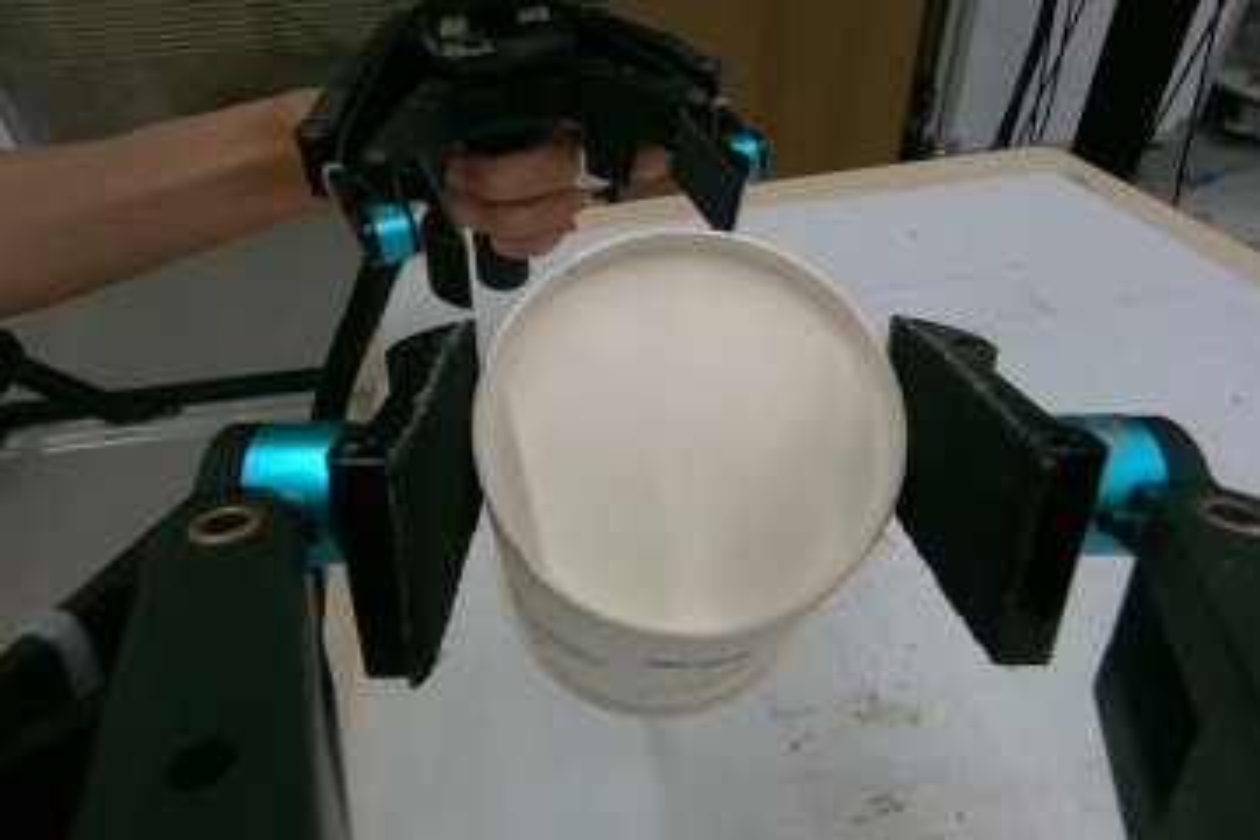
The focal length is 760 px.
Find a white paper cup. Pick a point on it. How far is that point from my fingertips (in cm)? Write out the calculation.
Where the fingertips would meet: at (682, 463), depth ≈ 11.2 cm
White paper cup: at (691, 421), depth ≈ 9.5 cm
Forward = object depth - fingertip depth = 9.5 - 11.2 = -1.7 cm
Right of the fingertips ≈ 0.0 cm
Down from the fingertips ≈ -0.6 cm
Distance = √(forward² + right² + down²) = √((-1.7)² + 0.0² + (-0.6)²) = 1.8 cm
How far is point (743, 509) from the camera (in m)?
0.09
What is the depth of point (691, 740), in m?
0.25
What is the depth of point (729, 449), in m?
0.09
